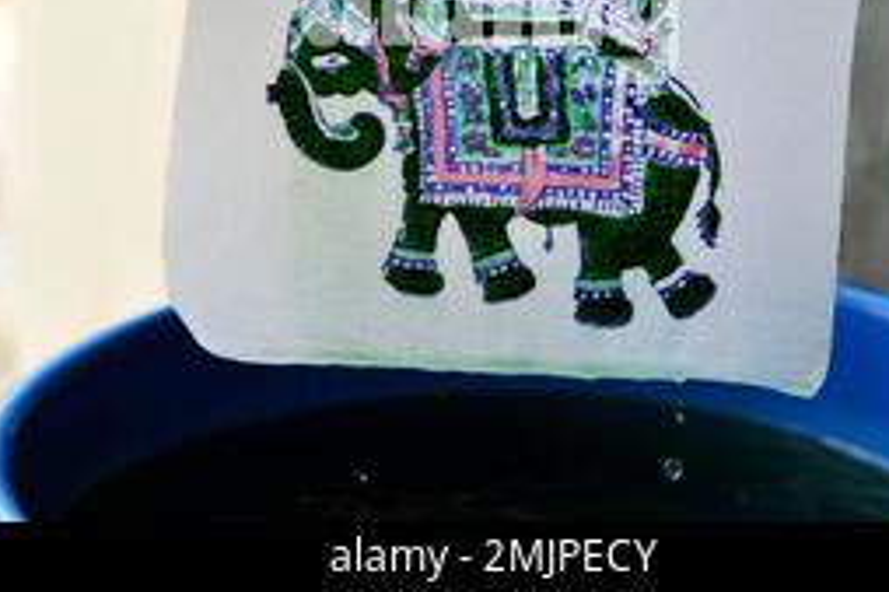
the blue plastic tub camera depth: 4 feet
